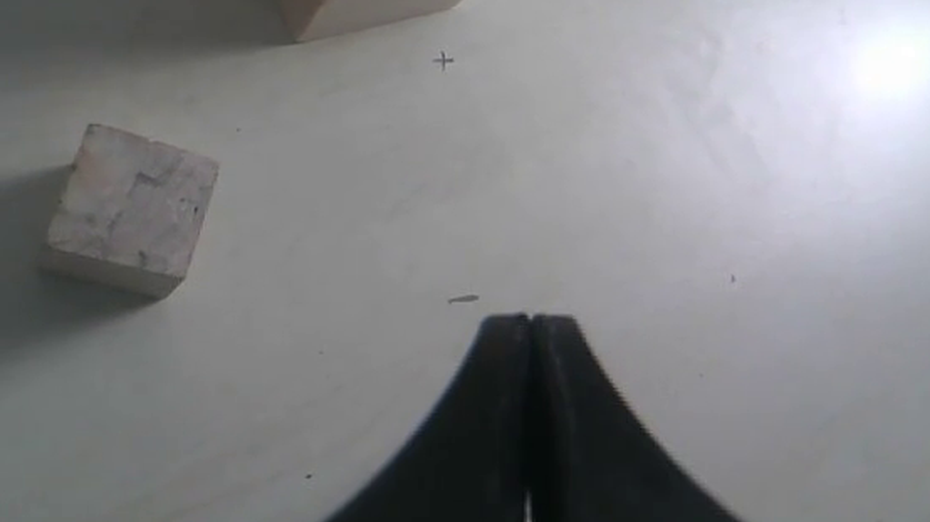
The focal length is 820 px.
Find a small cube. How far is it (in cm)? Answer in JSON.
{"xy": [123, 232], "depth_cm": 24.1}
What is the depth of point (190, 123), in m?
0.300
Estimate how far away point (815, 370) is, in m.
0.420
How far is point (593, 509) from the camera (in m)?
0.071
